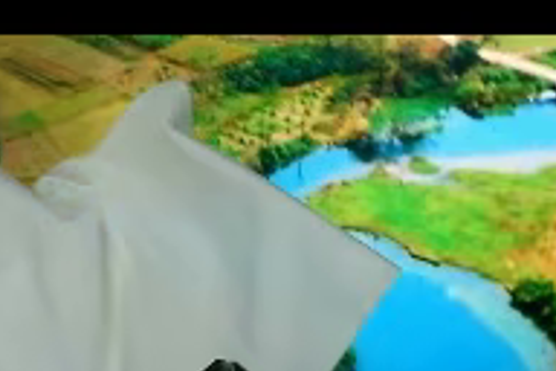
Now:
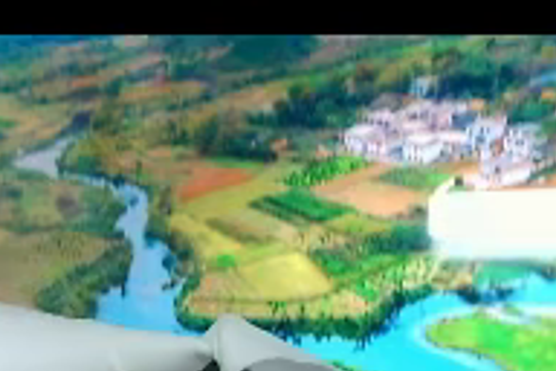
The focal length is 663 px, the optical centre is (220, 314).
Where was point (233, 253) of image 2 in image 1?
[39, 108]
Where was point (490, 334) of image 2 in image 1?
[392, 203]
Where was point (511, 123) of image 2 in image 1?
out of view
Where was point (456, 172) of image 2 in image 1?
out of view
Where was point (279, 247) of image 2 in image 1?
[101, 94]
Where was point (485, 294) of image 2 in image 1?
[385, 144]
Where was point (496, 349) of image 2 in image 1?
[401, 224]
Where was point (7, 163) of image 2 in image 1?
out of view
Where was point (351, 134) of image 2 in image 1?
out of view
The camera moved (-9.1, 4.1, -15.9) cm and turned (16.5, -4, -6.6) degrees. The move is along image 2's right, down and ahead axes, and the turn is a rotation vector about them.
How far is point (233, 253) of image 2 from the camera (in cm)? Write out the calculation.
Match in image 1: (39, 108)
Lens distortion: small
With the camera's turn undone = (39, 108) rotated by (-16.5, 4, 6.6) degrees = (108, 291)
Parallax in x = 108 - 233 = -125 px
Pixels from centre = 108 - 220 = -112 px
Depth = (focal length * move right - pixels from centre * move ahead) / parallax = (663 * (-9.1) - (-112) * (-15.9)) / (-125) = (-6033.3 - 1780.8) / (-125) = -7814.1 / (-125) = 62.5 cm
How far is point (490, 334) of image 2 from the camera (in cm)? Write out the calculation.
Match in image 1: (392, 203)
Lens distortion: small
With the camera's turn undone = (392, 203) rotated by (-16.5, 4, 6.6) degrees = (443, 418)
Parallax in y = 418 - 334 = 84 px
Pixels from centre = 418 - 314 = 104 px
Depth = (focal length * move down - pixels from centre * move ahead) / parallax = (663 * 4.1 - 104 * (-15.9)) / 84 = (2718.3 - (-1653.6)) / 84 = 4371.9 / 84 = 52.0 cm
